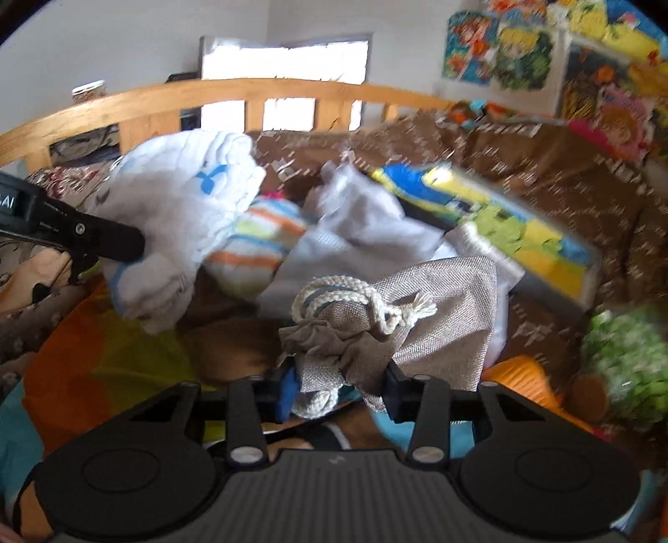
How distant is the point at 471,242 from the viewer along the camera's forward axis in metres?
0.30

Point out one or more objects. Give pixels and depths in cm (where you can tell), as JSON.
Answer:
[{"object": "drawstring pouch", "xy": [418, 334], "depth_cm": 14.4}, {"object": "twisted cream cotton cord", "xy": [355, 297]}]

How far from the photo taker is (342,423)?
17.4 cm

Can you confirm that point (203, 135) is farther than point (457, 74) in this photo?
No

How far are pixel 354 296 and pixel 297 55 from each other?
2.37 meters

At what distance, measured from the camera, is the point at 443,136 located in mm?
716

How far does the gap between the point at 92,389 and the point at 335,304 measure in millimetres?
172

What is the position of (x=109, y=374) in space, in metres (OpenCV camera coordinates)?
(-0.151, 0.056, 0.157)

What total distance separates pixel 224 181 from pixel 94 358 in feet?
0.52

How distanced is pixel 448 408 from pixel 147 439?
7.4 cm

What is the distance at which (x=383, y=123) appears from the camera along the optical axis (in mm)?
747

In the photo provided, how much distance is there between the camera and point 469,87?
1046 millimetres

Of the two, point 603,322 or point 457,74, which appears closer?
point 603,322

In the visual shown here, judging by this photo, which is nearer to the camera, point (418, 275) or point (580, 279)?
point (418, 275)

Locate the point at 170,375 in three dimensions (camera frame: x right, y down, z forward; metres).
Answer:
(-0.105, 0.054, 0.169)

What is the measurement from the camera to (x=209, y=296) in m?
0.23

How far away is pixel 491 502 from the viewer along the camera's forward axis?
39mm

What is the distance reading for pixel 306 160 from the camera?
39.6cm
